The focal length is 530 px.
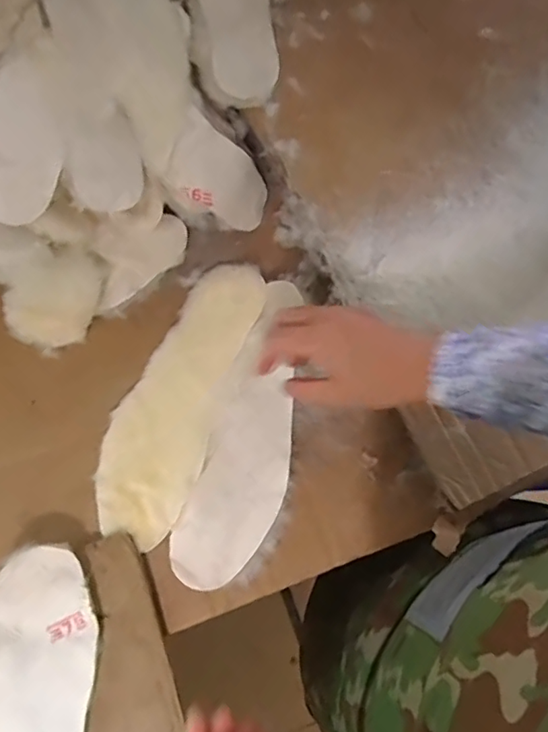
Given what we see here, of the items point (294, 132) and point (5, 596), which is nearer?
point (5, 596)

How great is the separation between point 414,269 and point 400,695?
340 millimetres

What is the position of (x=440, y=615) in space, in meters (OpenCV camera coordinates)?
(0.117, 0.174, 0.373)

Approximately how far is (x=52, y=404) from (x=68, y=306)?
9.9 centimetres

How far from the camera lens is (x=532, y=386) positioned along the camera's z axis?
0.340 meters

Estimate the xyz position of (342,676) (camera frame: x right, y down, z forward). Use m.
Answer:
(0.059, 0.269, 0.463)

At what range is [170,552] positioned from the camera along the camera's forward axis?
458 mm

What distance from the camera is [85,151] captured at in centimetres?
45.2

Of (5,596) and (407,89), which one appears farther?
(407,89)

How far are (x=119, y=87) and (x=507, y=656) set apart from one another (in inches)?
18.73

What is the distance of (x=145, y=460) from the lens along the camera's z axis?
18.75 inches

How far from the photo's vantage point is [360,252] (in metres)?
0.497

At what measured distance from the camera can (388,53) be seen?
52.8 centimetres

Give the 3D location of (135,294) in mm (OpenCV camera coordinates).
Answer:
(-135, -70, 522)

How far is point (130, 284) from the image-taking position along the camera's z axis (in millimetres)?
511

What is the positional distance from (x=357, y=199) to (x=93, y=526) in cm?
38.6

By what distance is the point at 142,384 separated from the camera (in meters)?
0.491

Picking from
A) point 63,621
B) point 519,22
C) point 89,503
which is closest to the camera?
point 63,621

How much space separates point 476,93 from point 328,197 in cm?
19.6

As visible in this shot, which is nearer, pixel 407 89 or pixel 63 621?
pixel 63 621

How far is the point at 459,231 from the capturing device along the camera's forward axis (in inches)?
19.77

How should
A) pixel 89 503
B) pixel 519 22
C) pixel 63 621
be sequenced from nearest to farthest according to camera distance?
pixel 63 621 → pixel 89 503 → pixel 519 22

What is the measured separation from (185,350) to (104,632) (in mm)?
247
